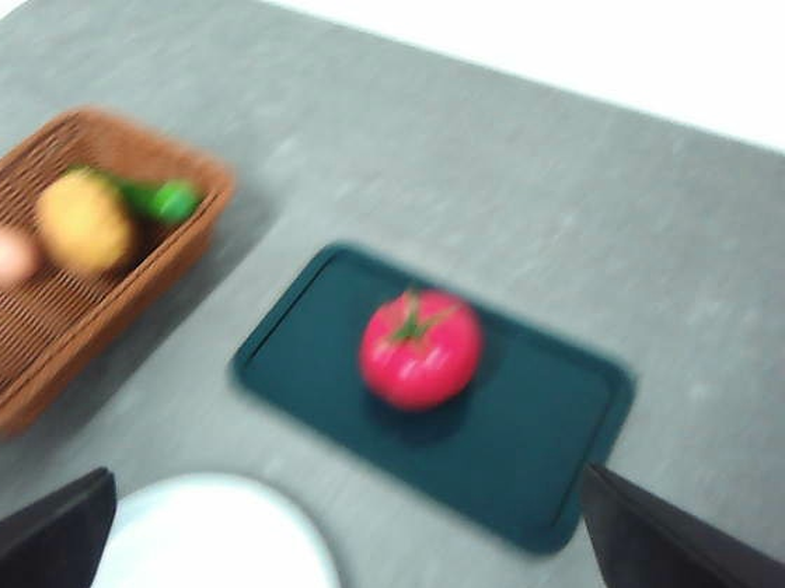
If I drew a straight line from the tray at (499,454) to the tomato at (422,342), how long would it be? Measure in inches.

Straight line: 3.8 inches.

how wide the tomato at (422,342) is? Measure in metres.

About 0.080 metres.

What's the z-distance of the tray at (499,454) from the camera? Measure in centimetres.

Looks like 43.2 centimetres.

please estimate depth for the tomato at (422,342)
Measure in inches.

It's about 16.1 inches away.

